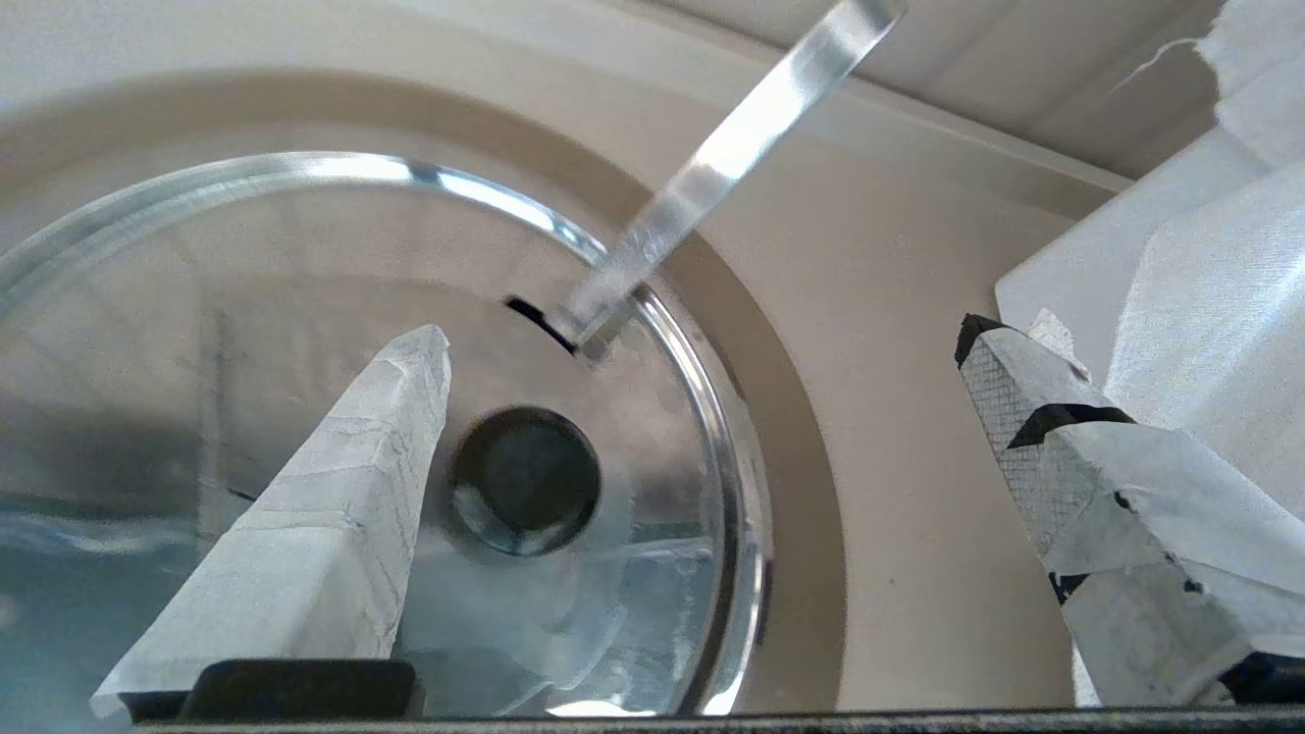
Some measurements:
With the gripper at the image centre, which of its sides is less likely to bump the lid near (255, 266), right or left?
right
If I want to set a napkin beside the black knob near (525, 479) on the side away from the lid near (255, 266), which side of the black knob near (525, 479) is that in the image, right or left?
right
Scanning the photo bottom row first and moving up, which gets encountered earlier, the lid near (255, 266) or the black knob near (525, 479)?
the black knob
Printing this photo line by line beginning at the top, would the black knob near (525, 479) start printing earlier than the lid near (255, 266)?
no
